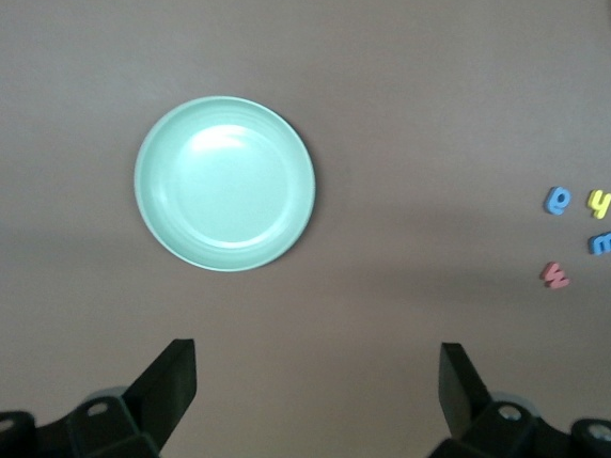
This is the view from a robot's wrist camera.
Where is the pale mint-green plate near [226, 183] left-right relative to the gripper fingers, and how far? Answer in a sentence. The side-to-side move that centers the gripper on the pale mint-green plate near [226, 183] is 5.1 inches left.
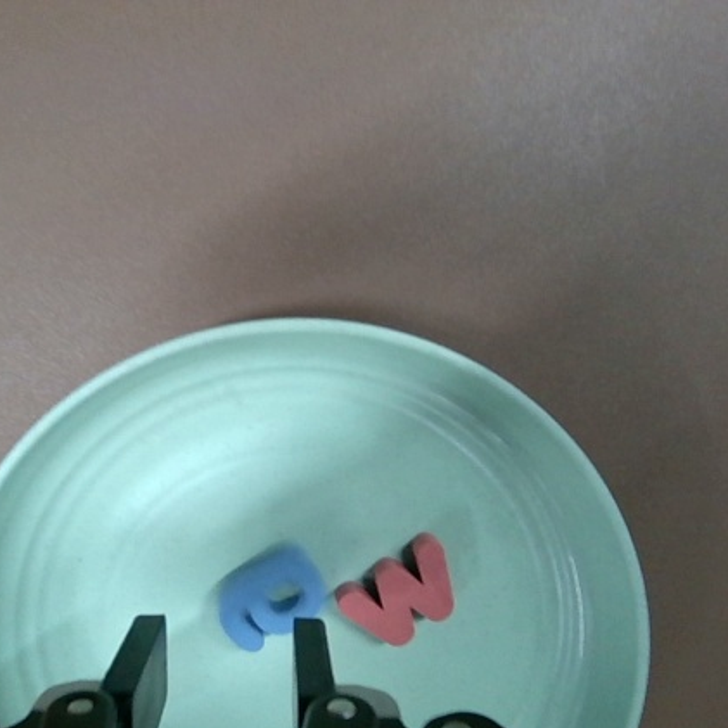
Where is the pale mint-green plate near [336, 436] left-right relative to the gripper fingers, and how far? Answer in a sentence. The side-to-side move that centers the gripper on the pale mint-green plate near [336, 436] is 1.2 inches right.
